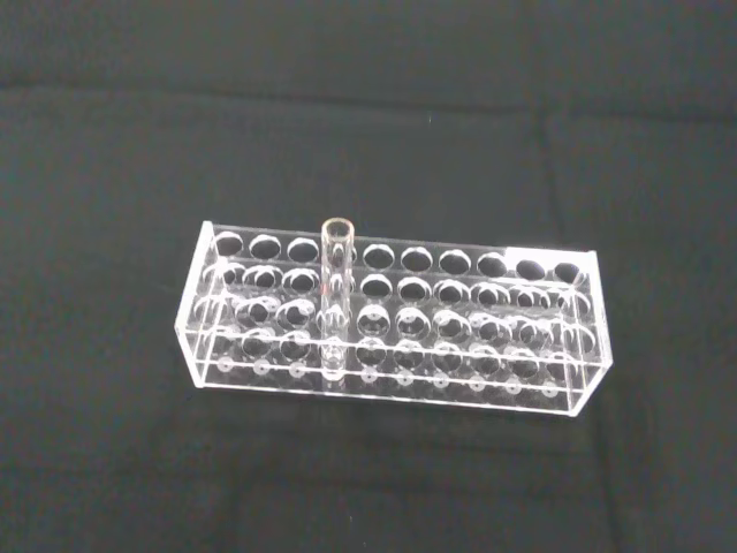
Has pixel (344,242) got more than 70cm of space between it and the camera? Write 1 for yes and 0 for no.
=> 0
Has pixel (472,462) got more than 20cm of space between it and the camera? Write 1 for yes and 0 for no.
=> 1
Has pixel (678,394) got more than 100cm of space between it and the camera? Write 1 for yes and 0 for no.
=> 0
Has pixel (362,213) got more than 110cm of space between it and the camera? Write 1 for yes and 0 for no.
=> 0
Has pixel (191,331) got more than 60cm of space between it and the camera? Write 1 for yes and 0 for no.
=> 0
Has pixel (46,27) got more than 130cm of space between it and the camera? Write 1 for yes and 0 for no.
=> 0
